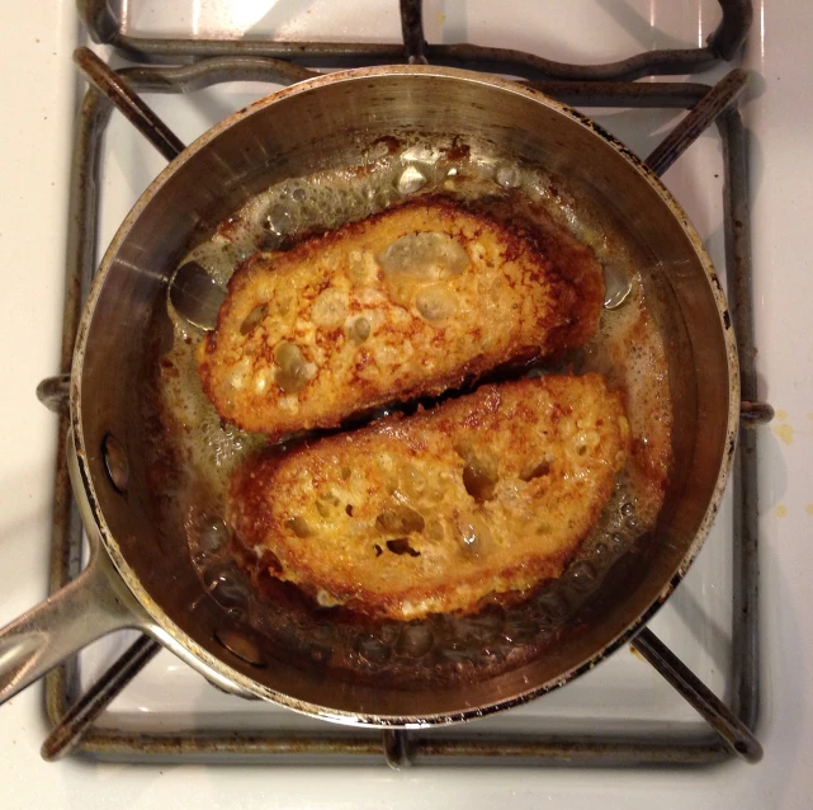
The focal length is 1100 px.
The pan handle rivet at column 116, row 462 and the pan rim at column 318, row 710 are 10.8 cm apart.
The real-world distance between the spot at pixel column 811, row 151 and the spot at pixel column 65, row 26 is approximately 26.1 cm.
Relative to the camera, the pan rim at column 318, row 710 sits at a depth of 32.8 cm.
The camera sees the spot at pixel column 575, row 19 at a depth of 38.6 cm.
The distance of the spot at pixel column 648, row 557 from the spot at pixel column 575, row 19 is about 18.8 cm.
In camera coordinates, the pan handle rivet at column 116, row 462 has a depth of 36.7 cm.
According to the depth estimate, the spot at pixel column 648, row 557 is 37.4 cm from the camera.
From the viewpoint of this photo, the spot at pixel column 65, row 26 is 38.1 cm away.
